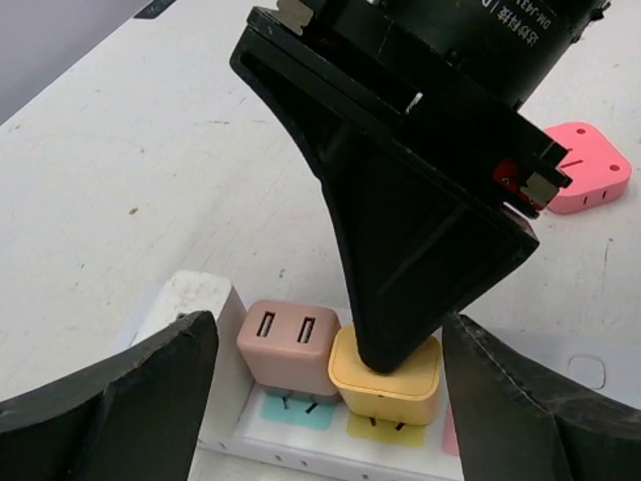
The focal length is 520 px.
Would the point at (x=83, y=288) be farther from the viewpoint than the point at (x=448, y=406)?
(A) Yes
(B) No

(A)

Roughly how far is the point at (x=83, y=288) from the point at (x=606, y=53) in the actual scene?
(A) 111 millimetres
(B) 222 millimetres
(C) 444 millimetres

(C)

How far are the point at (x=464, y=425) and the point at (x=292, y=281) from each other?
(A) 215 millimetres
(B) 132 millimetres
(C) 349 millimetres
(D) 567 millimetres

(A)

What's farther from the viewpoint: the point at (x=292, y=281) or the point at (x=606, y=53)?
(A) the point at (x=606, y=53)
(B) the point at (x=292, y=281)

(A)

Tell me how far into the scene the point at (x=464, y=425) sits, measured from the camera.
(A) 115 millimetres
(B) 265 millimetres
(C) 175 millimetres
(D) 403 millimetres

(A)

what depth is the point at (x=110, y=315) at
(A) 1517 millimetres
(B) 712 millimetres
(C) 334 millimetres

(C)

